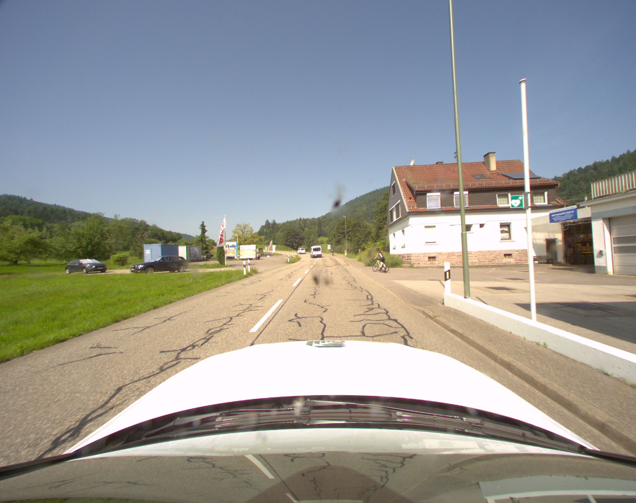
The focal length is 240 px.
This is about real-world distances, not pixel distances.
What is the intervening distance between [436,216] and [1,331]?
24296 mm

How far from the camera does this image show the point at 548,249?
20.6m

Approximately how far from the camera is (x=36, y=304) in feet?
27.5

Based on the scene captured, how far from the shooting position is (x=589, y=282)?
1022cm

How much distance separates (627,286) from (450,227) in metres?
13.0

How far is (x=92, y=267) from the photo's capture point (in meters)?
24.0

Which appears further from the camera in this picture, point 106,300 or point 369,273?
point 369,273

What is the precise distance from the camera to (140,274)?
61.0 ft

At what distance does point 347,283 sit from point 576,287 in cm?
876

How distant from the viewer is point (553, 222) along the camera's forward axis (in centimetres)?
2057

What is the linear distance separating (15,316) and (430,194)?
2439 centimetres

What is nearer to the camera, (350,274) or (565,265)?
(350,274)

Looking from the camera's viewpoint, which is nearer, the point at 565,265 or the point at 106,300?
the point at 106,300

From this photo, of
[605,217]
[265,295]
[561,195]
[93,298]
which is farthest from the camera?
[561,195]

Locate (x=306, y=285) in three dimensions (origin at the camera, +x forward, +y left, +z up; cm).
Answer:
(1020, 70, -151)

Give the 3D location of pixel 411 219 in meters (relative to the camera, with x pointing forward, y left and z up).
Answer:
(21.40, -8.00, 2.75)

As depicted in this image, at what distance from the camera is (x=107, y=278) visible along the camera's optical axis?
17496 millimetres

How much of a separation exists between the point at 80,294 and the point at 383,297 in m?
12.2

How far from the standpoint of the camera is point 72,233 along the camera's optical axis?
134 feet

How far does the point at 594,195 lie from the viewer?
1333 centimetres

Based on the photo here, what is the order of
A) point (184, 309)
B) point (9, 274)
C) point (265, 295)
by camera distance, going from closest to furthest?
point (184, 309)
point (265, 295)
point (9, 274)

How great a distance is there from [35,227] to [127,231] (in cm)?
1435

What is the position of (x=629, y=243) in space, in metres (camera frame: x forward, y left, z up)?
(12.02, -15.53, 0.33)
